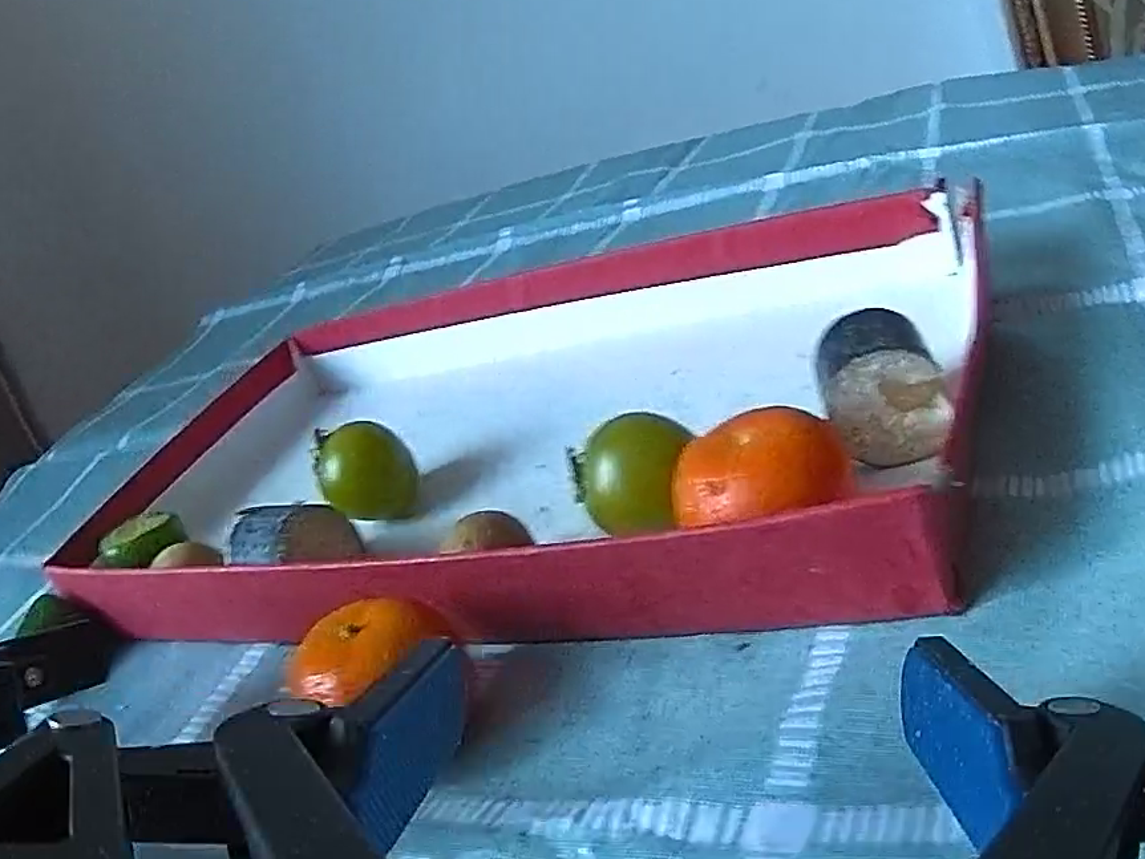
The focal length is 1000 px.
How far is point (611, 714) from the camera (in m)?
0.216
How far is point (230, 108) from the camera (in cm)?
93.1
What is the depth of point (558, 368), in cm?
39.2
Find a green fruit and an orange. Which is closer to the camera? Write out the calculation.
Green fruit: pixel (365, 471), depth ≈ 30.6 cm
Orange: pixel (772, 460), depth ≈ 22.8 cm
Compare the depths: 22.8 < 30.6
Closer to the camera: orange
